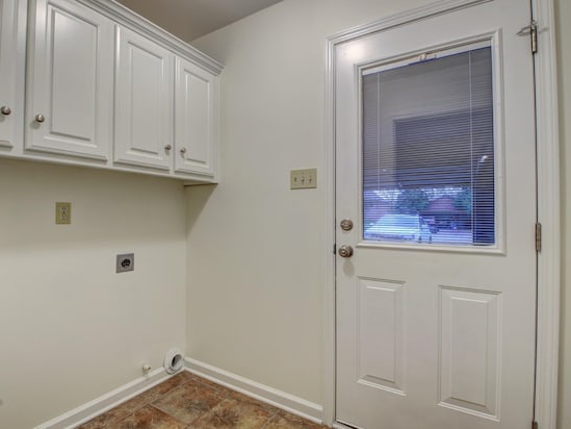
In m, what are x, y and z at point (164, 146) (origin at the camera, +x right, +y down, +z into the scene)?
(-0.67, -0.38, 1.71)

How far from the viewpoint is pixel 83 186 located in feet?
5.42

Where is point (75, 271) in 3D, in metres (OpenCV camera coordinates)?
(-1.13, 0.30, 1.62)

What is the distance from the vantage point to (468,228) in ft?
4.63

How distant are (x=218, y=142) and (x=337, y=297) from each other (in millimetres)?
1230

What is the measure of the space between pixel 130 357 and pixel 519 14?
8.47 feet

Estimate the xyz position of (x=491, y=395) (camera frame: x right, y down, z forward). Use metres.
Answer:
(0.85, 0.75, 1.36)

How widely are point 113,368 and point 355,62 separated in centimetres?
216

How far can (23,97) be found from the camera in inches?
45.8

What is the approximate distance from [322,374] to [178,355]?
3.50 ft

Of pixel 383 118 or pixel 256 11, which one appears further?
pixel 256 11

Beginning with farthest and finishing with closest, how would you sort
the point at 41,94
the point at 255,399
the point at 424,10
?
1. the point at 255,399
2. the point at 424,10
3. the point at 41,94

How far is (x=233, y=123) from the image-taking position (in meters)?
2.03

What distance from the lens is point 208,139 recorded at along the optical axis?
2.00 metres

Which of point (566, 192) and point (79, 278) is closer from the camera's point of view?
point (566, 192)

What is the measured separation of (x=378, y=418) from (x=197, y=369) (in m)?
1.22

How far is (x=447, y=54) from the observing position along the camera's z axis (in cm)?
146

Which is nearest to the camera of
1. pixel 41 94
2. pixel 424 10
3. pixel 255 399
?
pixel 41 94

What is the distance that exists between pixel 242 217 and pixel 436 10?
143 centimetres

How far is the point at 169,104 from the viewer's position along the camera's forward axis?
1730 millimetres

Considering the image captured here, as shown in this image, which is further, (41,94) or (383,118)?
(383,118)

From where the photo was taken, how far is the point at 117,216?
1821 millimetres

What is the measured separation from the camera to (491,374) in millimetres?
1367
